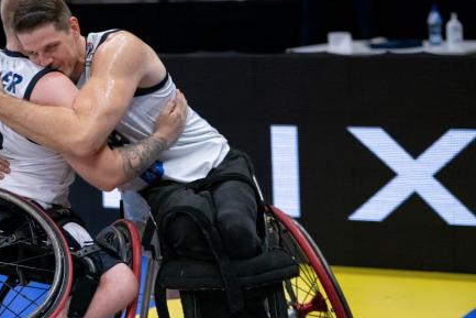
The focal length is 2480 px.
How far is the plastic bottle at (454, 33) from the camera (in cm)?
1362.5
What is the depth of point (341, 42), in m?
13.508
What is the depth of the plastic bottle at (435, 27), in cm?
1415.6
